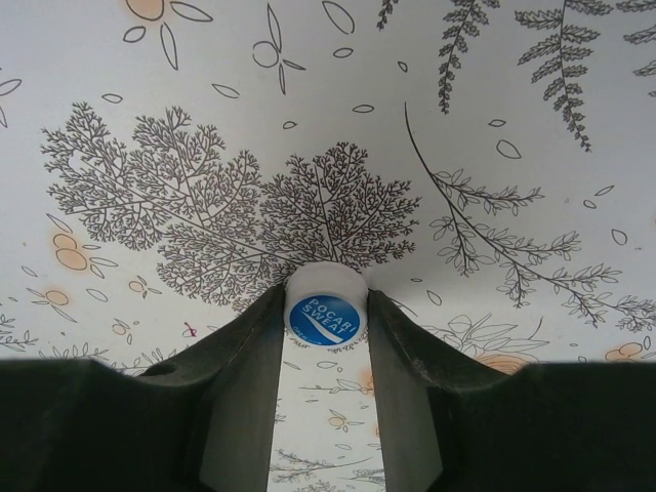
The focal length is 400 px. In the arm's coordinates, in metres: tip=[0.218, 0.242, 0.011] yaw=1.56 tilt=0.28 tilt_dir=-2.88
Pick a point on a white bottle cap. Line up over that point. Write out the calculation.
White bottle cap: at (326, 308)
Spot straight below the gripper: (325, 296)
Gap right in the image ≈ 0.002 m
Gap up in the image ≈ 0.005 m (measured in the arm's xy plane; from this camera angle, the point appears below the landing spot)
Image right, in the arm's axes = (cos(yaw), sin(yaw)) = (cos(1.56), sin(1.56)) = (0.011, 1.000)
Image up, in the arm's axes = (-sin(yaw), cos(yaw)) = (-1.000, 0.011)
Move = gap right × image right + gap up × image up = 0.002 × (0.011, 1.000) + 0.005 × (-1.000, 0.011) = (-0.005, 0.002) m
Target = tip + move = (0.218, 0.242) + (-0.005, 0.002) = (0.213, 0.244) m
Length of the move = √((-0.005)² + 0.002²) = 0.005 m
Lined up before moving (within 0.02 m)? 0.005 < 0.02, so yes
